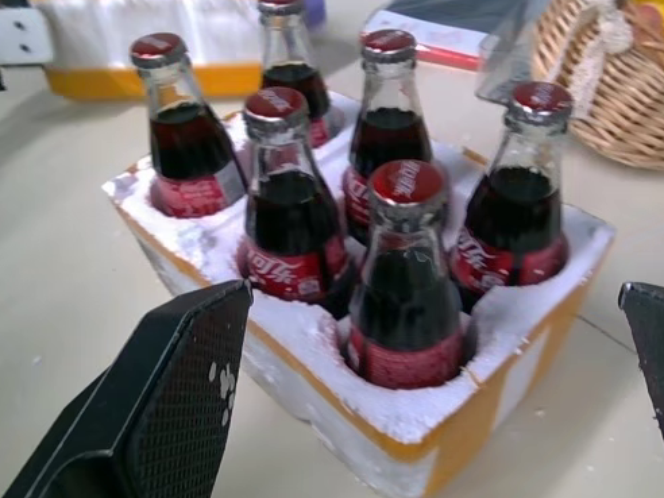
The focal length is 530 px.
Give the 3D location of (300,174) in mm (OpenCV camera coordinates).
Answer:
(-14, -33, 241)

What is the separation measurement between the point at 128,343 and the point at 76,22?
555mm

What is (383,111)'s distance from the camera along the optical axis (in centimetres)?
27.6

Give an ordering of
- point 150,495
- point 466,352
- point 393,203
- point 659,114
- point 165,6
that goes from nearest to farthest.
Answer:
point 150,495, point 393,203, point 466,352, point 659,114, point 165,6

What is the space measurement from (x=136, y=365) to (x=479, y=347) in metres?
0.186

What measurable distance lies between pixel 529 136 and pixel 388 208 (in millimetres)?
78

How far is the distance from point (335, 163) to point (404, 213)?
156mm

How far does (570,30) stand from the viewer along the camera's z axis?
0.409 meters

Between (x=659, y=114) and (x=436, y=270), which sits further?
(x=659, y=114)

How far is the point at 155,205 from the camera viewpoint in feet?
1.025

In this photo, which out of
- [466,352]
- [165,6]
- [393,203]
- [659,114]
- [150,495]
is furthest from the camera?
[165,6]

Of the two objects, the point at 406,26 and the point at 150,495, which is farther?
the point at 406,26

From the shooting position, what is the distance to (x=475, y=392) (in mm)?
216

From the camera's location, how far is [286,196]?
24.3 centimetres

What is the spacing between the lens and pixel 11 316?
394 mm

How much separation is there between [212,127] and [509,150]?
16.2 centimetres

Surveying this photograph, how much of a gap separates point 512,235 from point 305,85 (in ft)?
0.556

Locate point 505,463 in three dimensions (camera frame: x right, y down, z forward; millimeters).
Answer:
(97, 120, 287)

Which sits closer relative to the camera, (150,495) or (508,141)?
(150,495)

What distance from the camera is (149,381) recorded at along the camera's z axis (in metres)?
0.065

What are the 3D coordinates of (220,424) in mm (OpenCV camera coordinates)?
(-17, 28, 83)

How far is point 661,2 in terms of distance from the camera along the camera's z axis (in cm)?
43.4

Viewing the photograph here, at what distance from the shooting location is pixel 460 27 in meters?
0.636
